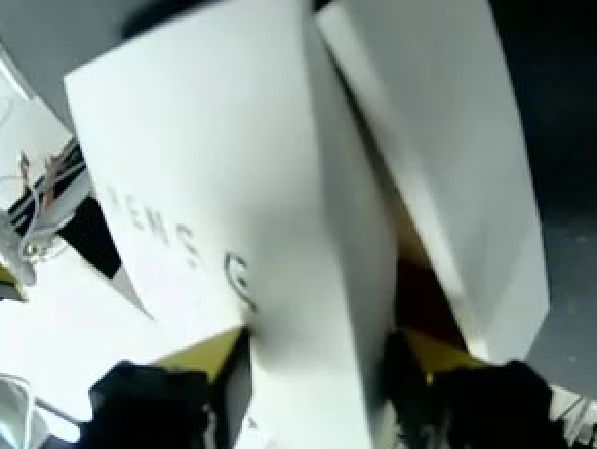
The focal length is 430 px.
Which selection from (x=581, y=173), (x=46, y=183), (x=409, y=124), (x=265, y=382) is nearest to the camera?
(x=409, y=124)

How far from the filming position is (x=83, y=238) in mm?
1849

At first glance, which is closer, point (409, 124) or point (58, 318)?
point (409, 124)

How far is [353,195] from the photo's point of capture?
0.073 m

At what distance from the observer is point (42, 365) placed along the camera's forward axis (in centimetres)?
293.1

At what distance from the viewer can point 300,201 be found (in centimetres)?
7.5

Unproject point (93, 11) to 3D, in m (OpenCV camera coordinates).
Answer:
(-0.116, -0.114, 0.197)

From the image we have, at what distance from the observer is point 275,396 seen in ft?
0.453

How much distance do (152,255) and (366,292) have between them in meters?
0.117

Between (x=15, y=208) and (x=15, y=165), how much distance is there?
129.5 cm

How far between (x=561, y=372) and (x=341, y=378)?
6.21 inches

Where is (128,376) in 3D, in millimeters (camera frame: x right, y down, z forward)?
(-34, 32, 79)

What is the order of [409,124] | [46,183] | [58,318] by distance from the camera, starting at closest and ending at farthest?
[409,124], [46,183], [58,318]

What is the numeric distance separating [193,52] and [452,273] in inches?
2.71

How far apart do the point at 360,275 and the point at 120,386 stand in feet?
0.171

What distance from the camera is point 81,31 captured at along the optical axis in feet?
0.771

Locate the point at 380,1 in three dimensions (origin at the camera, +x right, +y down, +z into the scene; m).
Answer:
(0.012, -0.032, 0.055)

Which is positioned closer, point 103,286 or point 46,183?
point 46,183

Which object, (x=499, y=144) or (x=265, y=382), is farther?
(x=265, y=382)

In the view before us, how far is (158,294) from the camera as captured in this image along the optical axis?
0.640ft

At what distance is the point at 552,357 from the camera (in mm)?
176

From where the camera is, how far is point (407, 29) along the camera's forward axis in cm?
6.0

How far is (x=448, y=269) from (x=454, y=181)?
0.019 meters
